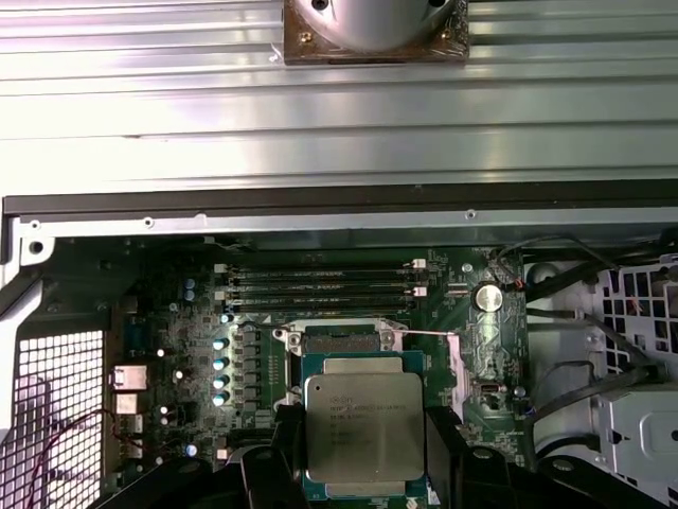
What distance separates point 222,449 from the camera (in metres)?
0.31

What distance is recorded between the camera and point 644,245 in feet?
1.00

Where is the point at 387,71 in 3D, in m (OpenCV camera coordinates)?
(0.042, -0.164, 0.362)

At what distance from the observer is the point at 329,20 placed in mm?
344

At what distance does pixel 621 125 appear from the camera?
35.1cm

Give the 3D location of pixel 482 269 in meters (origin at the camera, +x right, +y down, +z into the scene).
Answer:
(0.111, 0.007, 0.324)

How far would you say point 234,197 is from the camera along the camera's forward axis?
17.9 cm

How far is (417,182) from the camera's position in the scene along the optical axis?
0.35m

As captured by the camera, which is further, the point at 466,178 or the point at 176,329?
the point at 466,178

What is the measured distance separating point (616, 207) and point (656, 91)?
26.2 centimetres

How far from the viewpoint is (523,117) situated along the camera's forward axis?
1.165 ft

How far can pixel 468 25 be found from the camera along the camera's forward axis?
13.99 inches

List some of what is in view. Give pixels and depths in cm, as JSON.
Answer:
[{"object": "cpu", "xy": [363, 431], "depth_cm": 15.0}]

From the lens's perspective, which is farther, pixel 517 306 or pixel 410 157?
pixel 410 157

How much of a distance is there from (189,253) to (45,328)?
115 mm

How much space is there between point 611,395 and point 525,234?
10.8cm

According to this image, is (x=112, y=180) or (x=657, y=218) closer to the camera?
(x=657, y=218)

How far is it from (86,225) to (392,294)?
0.688 feet
